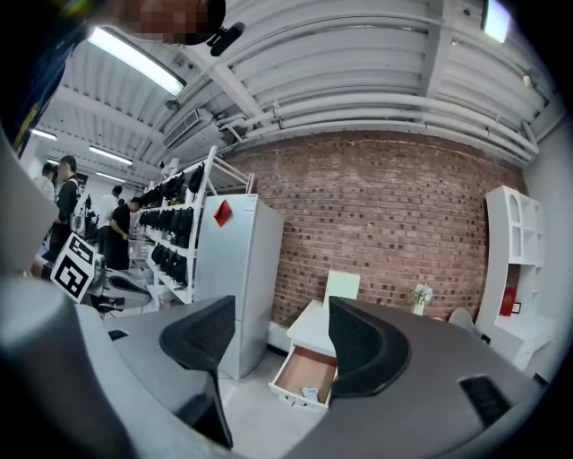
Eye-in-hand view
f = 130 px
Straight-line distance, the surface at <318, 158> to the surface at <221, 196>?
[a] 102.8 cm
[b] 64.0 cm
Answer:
[a]
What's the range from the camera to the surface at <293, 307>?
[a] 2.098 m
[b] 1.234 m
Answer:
[b]
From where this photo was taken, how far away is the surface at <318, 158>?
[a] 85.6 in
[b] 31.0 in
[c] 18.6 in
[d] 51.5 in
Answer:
[d]
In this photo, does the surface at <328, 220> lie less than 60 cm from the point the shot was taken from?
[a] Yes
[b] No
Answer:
[b]
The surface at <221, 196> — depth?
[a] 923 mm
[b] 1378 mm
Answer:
[a]
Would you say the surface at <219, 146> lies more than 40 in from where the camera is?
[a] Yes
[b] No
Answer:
[a]
